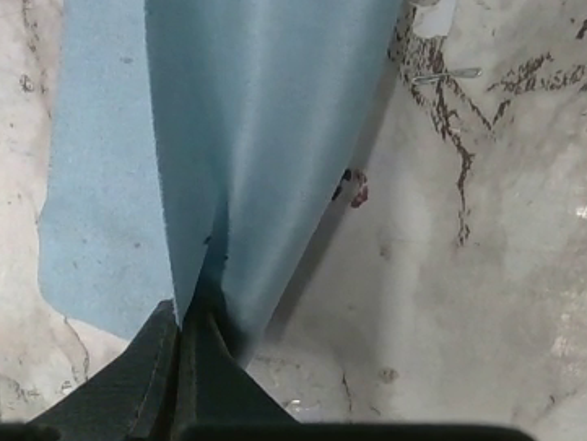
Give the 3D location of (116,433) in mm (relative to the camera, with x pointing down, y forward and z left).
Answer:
(25, 73, 21)

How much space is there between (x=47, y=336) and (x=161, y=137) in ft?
0.225

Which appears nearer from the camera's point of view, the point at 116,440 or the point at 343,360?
the point at 116,440

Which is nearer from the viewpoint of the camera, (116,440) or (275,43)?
(116,440)

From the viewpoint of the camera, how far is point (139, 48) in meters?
0.134

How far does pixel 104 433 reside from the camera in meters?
0.072

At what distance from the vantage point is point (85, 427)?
7.5cm

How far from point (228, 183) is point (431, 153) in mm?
42

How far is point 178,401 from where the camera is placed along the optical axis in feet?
0.295

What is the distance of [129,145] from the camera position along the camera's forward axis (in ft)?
0.466

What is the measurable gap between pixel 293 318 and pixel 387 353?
0.022 metres

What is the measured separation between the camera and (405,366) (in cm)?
14.5

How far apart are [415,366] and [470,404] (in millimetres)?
14

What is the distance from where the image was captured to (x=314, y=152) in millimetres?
132

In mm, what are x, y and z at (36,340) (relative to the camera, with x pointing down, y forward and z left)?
(33, 165, 69)

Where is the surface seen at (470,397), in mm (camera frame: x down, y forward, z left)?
(39, 144, -38)

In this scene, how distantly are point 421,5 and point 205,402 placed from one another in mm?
82

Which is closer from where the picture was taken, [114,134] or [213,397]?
[213,397]

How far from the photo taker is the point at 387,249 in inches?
5.43

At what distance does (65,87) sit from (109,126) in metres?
0.014

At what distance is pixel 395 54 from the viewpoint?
0.126 metres
